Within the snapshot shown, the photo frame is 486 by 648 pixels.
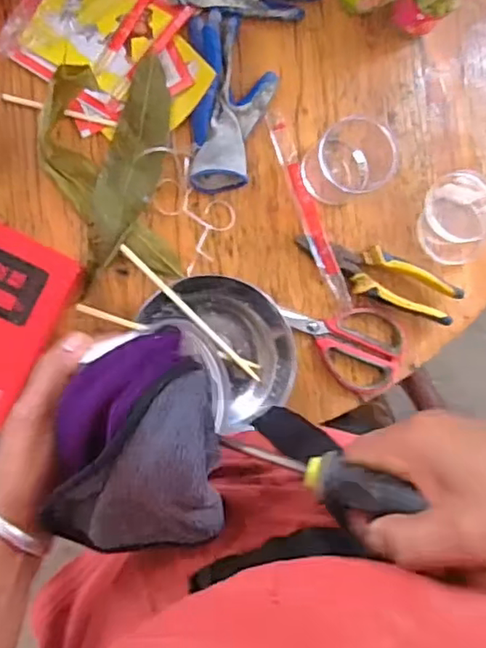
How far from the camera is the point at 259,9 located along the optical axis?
65.4cm

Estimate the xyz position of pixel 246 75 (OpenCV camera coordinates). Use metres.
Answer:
(0.005, -0.304, 0.677)

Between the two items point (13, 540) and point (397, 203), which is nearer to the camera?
point (13, 540)

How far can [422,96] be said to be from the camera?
710 mm

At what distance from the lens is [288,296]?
69.9cm

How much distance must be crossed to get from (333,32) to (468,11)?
174mm

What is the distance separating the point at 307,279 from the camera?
0.701 m

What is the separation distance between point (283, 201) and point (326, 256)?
0.083 metres

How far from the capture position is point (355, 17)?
0.682 meters

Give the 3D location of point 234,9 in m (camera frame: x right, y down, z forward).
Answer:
(-0.009, -0.379, 0.655)

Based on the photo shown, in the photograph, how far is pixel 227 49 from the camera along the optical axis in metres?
0.641

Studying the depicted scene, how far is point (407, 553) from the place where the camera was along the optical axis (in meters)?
0.294

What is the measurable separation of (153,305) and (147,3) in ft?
1.200

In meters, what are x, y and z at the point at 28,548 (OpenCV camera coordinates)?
(-0.128, 0.132, 0.351)

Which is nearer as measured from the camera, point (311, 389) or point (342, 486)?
point (342, 486)

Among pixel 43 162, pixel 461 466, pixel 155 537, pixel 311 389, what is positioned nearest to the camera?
pixel 461 466

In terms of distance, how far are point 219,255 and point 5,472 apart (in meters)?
0.401

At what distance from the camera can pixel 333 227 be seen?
0.700m

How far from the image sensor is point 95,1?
2.082ft

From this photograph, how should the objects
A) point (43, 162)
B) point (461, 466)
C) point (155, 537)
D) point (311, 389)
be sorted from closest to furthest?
1. point (461, 466)
2. point (155, 537)
3. point (43, 162)
4. point (311, 389)

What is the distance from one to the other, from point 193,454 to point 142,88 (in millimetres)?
489

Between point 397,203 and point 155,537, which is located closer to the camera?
point 155,537

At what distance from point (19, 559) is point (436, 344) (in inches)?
20.84
